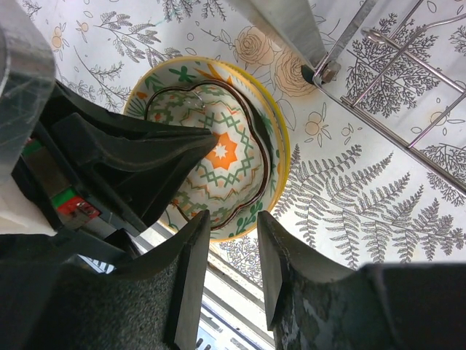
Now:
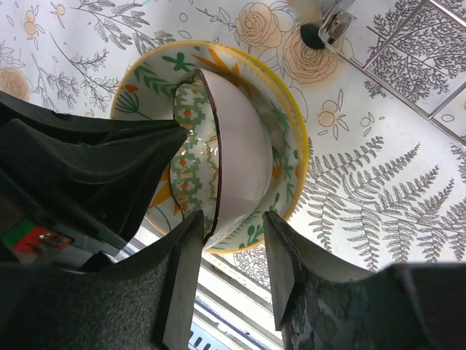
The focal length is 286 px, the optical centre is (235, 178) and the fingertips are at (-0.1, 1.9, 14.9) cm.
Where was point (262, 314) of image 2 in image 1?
[252, 310]
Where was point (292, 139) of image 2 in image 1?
[274, 140]
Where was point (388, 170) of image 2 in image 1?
[366, 175]
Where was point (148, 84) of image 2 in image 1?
[155, 92]
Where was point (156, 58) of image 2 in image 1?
[163, 70]
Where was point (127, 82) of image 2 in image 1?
[138, 90]
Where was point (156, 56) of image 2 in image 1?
[164, 68]
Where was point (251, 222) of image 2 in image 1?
[240, 215]
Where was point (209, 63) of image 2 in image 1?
[208, 76]
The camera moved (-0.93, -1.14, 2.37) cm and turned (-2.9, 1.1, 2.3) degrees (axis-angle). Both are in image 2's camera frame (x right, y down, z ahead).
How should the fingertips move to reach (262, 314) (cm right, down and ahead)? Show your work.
In image 1: (252, 310)
Lens distortion: small
With the camera's turn undone = (252, 310) rotated by (2.9, -1.1, -2.3) degrees = (251, 292)
Parallax in y = 292 - 314 = -22 px
Pixels from centre = 292 - 178 = 114 px
Depth = (focal length * move down - pixels from centre * move ahead) / parallax = (286 * (-1.14) - 114 * 2.37) / (-22) = (-326.04 - 270.18) / (-22) = -596.22 / (-22) = 27.1 cm
Right of the camera = (x - centre x) * depth / focal length = (262 - 235) * 27.1 / 286 = 2.6 cm
Down from the camera = (y - centre y) * depth / focal length = (314 - 178) * 27.1 / 286 = 12.9 cm
From the fingertips = (right, down, depth) - fingertips = (2.6, 12.9, 27.1) - (-0.1, 1.9, 14.9) = (2.7, 11.0, 12.2) cm
Would closing now pinch that exact spot? no
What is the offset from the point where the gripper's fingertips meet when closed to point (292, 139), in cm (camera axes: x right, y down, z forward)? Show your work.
In image 1: (274, 140)
Lens distortion: small
With the camera's turn undone = (274, 140) rotated by (2.9, -1.1, -2.3) degrees = (267, 124)
Parallax in x = 267 - 292 = -25 px
Pixels from centre = 267 - 235 = 32 px
Depth = (focal length * move right - pixels from centre * move ahead) / parallax = (286 * (-0.93) - 32 * 2.37) / (-25) = (-265.98 - 75.84) / (-25) = -341.82 / (-25) = 13.7 cm
Right of the camera = (x - centre x) * depth / focal length = (292 - 235) * 13.7 / 286 = 2.7 cm
Down from the camera = (y - centre y) * depth / focal length = (139 - 178) * 13.7 / 286 = -1.9 cm
From the fingertips = (right, down, depth) - fingertips = (2.7, -1.9, 13.7) - (-0.1, 1.9, 14.9) = (2.8, -3.8, -1.2) cm
Would closing now pinch that exact spot? no
